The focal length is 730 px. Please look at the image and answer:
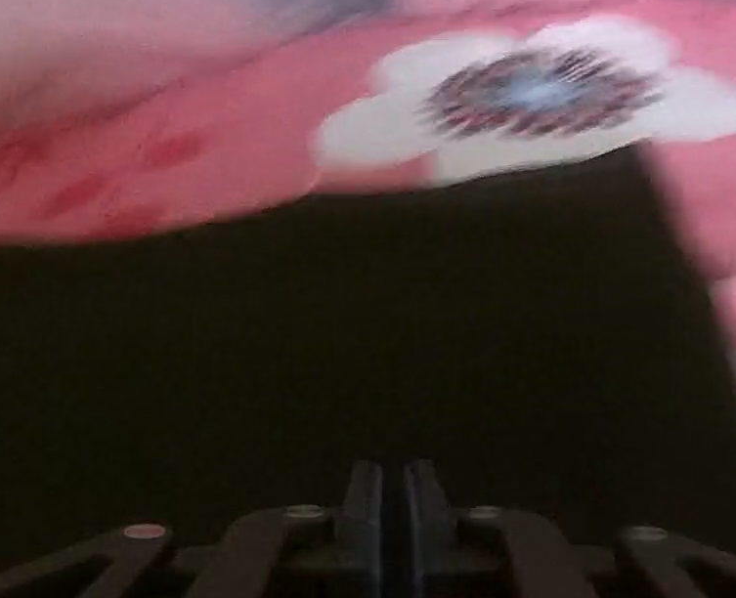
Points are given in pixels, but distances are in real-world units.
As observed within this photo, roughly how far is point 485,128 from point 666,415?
22.4 centimetres

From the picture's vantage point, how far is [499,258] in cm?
24.7

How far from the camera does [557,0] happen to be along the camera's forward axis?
50.8 cm

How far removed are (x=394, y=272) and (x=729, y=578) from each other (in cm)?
17.5

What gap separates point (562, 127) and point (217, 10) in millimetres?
313

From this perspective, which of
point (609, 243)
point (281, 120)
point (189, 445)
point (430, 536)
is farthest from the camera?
point (281, 120)

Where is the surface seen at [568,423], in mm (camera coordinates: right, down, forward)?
(50, 31, 176)

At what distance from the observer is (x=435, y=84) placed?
42.6 cm

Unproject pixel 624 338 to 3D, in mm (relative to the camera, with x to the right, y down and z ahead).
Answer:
(73, 11, 199)

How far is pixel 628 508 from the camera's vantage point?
0.498 feet

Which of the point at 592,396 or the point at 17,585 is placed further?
the point at 592,396

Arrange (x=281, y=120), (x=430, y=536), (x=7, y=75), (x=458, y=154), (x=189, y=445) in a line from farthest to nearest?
(x=7, y=75) > (x=281, y=120) > (x=458, y=154) > (x=189, y=445) > (x=430, y=536)

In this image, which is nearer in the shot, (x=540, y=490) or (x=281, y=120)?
(x=540, y=490)

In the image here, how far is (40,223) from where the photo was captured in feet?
1.293

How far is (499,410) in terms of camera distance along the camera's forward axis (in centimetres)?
18.4

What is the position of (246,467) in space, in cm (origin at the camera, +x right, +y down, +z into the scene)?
(-3.0, 4.2, 17.7)

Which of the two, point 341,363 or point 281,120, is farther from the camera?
point 281,120

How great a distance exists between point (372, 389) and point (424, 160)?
0.601 feet

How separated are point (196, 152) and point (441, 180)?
172mm

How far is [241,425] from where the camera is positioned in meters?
0.189

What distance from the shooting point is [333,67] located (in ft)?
1.598

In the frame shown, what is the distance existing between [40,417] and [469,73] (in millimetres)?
324

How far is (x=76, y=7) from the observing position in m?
0.489
